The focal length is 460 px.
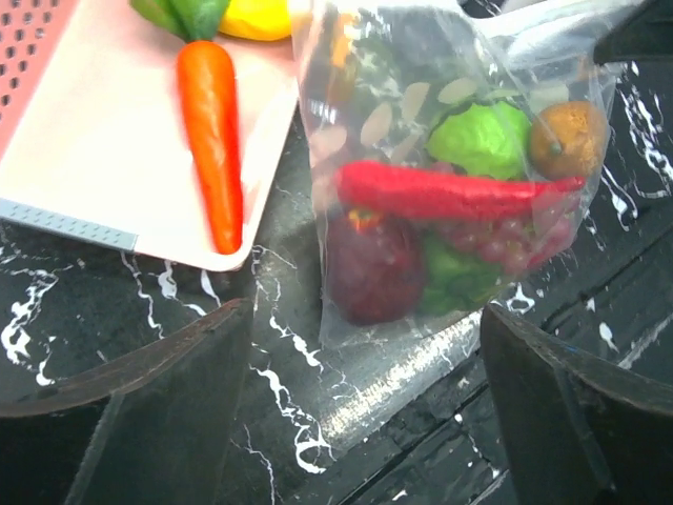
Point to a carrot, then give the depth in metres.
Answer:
(212,137), 0.350 metres

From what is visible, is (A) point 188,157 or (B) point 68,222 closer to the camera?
(B) point 68,222

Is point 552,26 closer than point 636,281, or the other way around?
point 552,26

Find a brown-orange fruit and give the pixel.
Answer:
(568, 137)

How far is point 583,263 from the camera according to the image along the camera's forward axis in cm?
41.7

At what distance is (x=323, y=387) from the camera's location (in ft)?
1.174

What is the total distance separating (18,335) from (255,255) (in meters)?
0.172

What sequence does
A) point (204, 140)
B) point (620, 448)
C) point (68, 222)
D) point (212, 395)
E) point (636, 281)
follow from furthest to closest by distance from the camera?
point (636, 281) > point (204, 140) > point (68, 222) > point (212, 395) > point (620, 448)

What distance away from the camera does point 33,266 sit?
1.133 feet

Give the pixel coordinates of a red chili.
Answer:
[439,192]

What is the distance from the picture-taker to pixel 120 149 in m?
0.369

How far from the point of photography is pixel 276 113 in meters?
0.395

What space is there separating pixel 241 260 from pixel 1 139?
0.216 meters

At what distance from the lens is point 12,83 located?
35.0 centimetres

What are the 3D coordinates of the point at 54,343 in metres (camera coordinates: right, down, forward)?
(-0.200, 0.065, 0.337)

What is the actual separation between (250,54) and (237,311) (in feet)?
1.080

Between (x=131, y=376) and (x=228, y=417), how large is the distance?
5.1 centimetres

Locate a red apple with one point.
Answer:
[370, 268]

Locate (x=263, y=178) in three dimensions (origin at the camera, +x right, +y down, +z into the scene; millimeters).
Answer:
(-53, -55, 342)

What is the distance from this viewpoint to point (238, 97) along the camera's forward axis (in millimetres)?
393

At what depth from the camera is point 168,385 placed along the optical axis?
93mm
